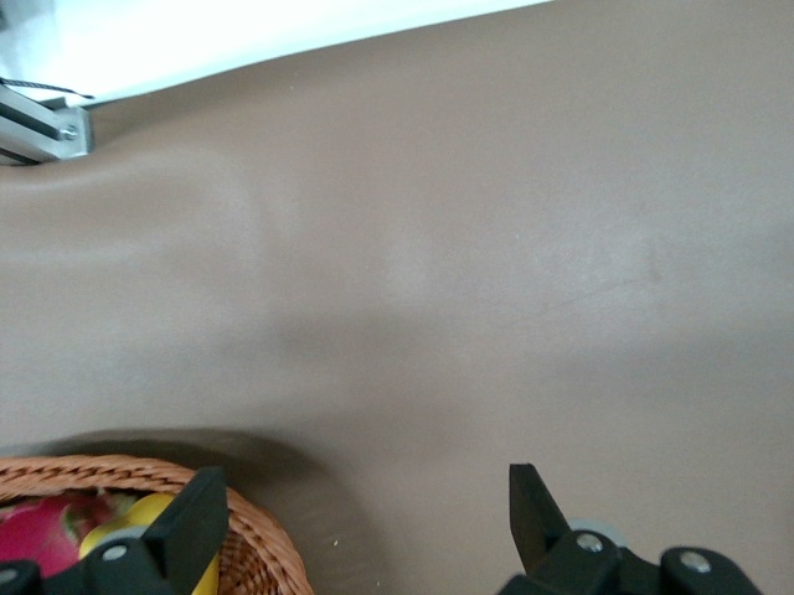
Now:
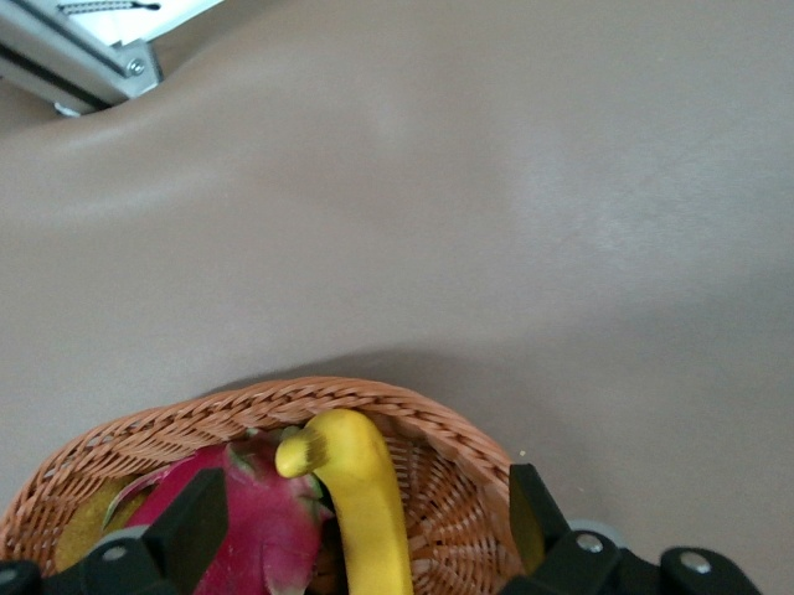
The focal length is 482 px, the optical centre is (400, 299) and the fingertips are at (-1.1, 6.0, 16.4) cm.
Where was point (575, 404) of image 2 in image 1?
[388, 511]
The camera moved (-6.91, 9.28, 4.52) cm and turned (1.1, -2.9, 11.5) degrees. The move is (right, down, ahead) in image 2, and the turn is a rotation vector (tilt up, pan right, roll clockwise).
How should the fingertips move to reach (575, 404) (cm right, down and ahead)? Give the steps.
In image 1: (388, 511)
Lens distortion: small
Without the rotation = (388, 511) rotated by (-1.1, 2.9, -11.5) degrees = (456, 518)
Disparity in x = 456 - 575 = -119 px
Pixels from centre = 456 - 400 = 56 px
Depth = (focal length * move right - pixels from centre * move ahead) / disparity = (482 * (-6.91) - 56 * 4.52) / (-119) = (-3330.62 - 253.12) / (-119) = -3583.74 / (-119) = 30.1 cm
Right of the camera = (x - centre x) * depth / focal length = (575 - 400) * 30.1 / 482 = 10.9 cm
Down from the camera = (y - centre y) * depth / focal length = (404 - 299) * 30.1 / 482 = 6.6 cm
Offset = (right, down, depth) - fingertips = (10.9, 6.6, 30.1) - (-1.1, 6.0, 16.4) = (12.0, 0.6, 13.7) cm
Is that point where the fingertips would close? no
